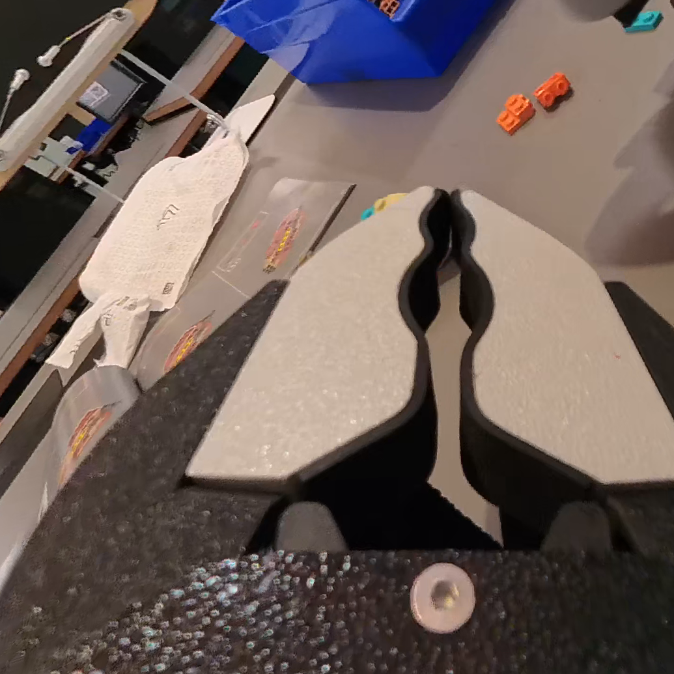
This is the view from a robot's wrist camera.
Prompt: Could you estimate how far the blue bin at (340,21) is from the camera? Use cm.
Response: Its depth is about 31.5 cm.

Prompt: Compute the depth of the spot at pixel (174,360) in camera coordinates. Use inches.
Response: 14.7 in from the camera.

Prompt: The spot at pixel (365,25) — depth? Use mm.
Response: Depth: 299 mm.

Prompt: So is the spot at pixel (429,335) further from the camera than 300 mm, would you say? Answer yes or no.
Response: No.

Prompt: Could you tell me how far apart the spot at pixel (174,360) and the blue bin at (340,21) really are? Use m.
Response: About 0.243 m.

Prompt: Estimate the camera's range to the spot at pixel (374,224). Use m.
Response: Roughly 0.108 m.

